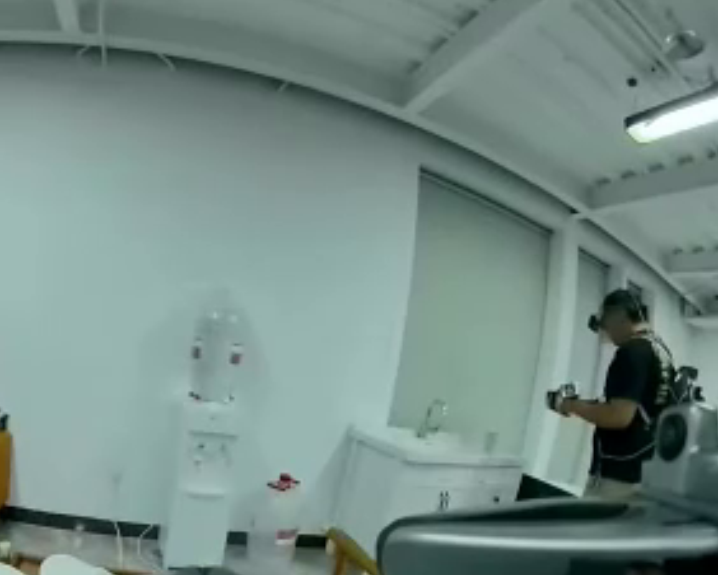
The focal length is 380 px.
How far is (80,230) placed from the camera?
1.606m

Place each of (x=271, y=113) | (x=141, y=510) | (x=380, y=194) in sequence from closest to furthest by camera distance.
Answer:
(x=141, y=510), (x=271, y=113), (x=380, y=194)

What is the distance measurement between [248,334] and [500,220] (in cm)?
219.2

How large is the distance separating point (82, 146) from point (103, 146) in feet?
0.364

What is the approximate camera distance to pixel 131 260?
1.715m

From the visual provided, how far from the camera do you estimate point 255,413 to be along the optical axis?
1.931m

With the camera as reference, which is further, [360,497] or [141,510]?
[360,497]

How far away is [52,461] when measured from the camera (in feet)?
4.468

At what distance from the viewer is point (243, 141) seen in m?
2.105

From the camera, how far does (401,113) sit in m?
2.457

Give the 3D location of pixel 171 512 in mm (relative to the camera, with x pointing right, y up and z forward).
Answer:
(-793, -1029, 1397)

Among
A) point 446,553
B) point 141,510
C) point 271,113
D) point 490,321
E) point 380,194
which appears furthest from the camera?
point 490,321

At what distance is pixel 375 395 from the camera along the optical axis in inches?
91.08

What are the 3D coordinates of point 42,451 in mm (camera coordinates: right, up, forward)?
(-1552, -796, 1343)

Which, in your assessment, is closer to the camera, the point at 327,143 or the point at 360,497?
the point at 360,497

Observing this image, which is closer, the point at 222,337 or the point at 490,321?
the point at 222,337

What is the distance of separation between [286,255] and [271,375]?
66.2cm

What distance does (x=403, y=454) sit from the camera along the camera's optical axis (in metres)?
1.813

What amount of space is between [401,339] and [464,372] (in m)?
0.660

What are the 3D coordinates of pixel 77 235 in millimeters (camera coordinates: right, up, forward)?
(-1354, 339, 1596)

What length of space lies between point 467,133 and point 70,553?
132.59 inches

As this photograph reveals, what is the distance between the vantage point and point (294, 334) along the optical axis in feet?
6.870

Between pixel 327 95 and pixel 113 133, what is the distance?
50.96 inches
